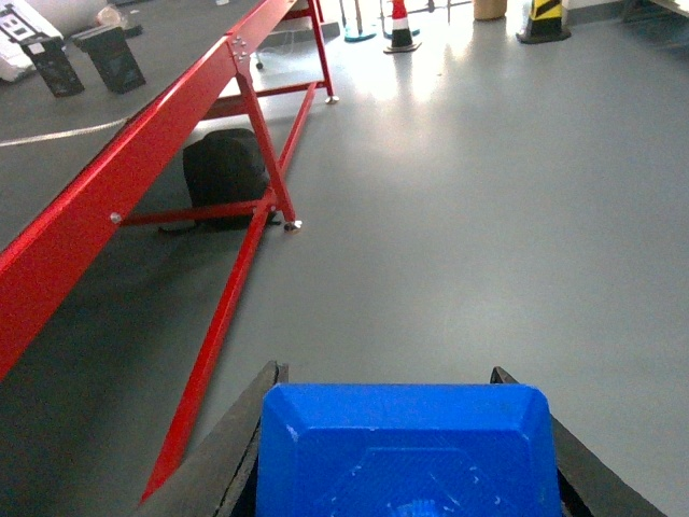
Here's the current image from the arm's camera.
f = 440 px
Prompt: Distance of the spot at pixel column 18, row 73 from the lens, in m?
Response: 1.351

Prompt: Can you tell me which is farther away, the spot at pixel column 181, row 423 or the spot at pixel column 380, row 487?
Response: spot at pixel column 181, row 423

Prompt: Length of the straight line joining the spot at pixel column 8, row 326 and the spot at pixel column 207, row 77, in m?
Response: 0.855

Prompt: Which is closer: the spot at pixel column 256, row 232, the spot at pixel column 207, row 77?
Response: spot at pixel column 207, row 77

